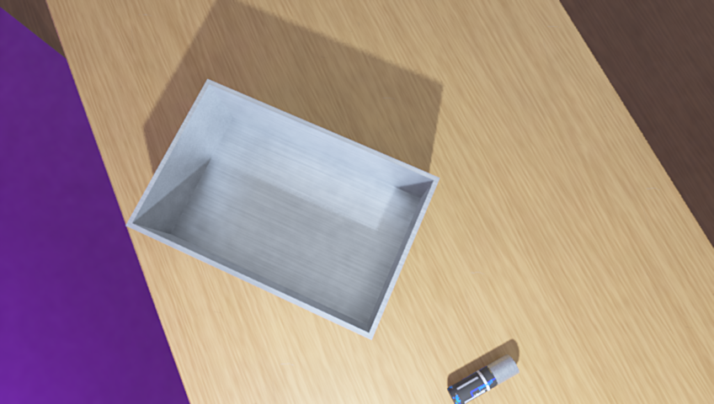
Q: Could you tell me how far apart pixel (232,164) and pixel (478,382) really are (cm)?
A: 31
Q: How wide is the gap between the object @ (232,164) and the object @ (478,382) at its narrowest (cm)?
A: 9
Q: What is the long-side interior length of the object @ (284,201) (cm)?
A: 21
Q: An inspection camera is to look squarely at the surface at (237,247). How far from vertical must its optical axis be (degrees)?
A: 0
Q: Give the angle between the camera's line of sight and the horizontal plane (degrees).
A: 79
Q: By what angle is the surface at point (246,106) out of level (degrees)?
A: 90
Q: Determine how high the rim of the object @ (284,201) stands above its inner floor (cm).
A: 7
